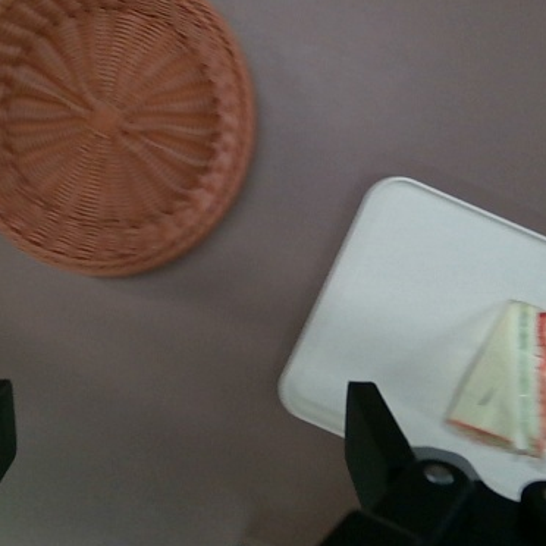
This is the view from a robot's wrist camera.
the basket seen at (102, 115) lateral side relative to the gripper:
left
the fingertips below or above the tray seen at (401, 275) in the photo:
below
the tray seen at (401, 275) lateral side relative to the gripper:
right
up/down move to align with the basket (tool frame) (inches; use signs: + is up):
+3.0
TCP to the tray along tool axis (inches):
15.4
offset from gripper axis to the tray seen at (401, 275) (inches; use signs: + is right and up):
(+7.4, -3.2)
